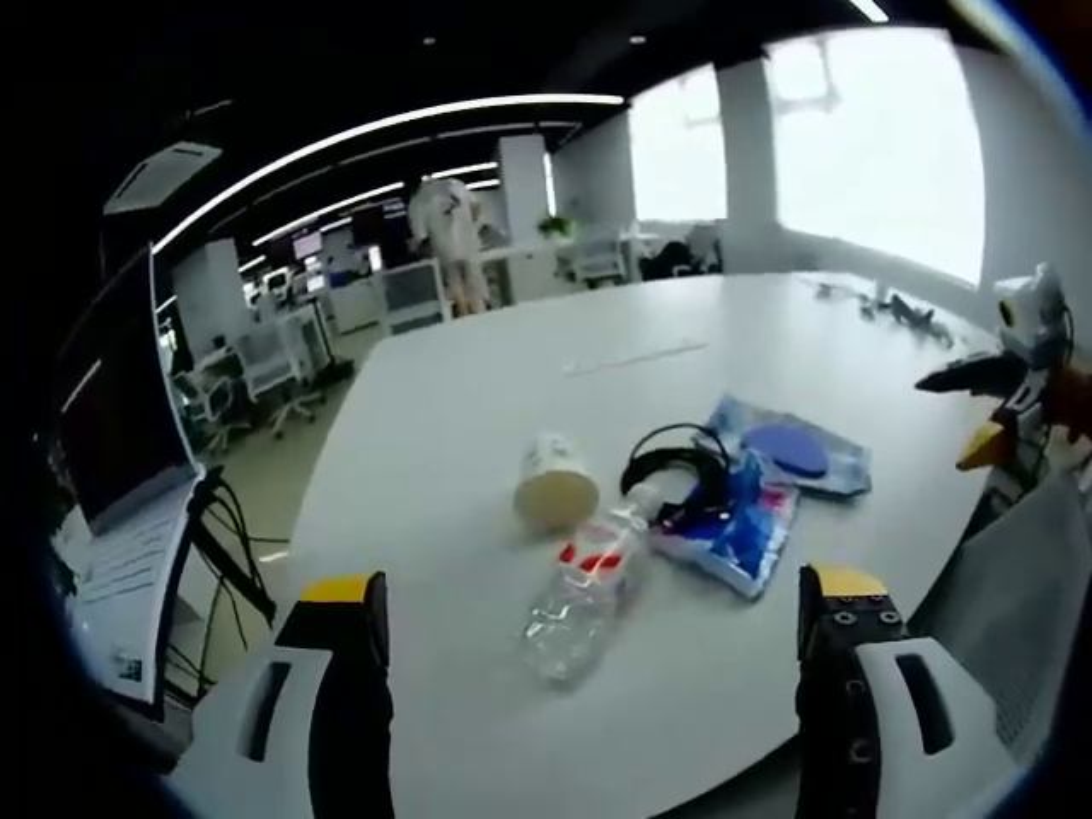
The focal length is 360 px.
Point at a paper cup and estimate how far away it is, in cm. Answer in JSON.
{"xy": [555, 483], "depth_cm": 30.7}
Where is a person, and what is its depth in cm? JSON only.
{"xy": [447, 241], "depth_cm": 224.9}
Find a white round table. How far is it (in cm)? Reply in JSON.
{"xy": [478, 359], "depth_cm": 73.1}
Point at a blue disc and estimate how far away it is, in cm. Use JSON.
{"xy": [794, 453], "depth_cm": 36.3}
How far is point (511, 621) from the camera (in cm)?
25.1
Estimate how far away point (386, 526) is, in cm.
34.6
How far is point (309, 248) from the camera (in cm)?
226.8
